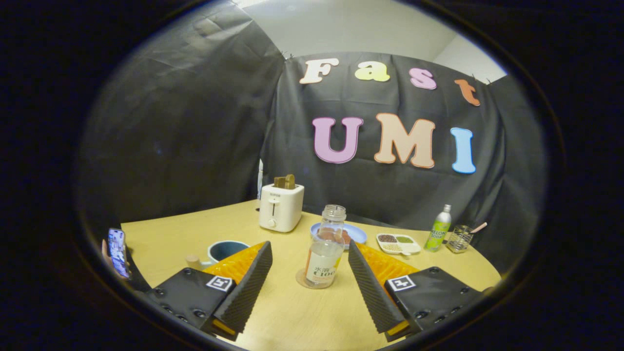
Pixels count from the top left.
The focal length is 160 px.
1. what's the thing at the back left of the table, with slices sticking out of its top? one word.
toaster
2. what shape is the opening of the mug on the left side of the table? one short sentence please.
the mug's opening is round.
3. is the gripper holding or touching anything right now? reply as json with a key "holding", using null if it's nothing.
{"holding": null}
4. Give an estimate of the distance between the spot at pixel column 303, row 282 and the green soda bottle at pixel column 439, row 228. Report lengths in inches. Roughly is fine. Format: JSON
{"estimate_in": 18}
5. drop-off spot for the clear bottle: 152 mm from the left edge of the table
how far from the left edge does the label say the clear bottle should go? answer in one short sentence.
it should go 152 mm from the left edge of the table.
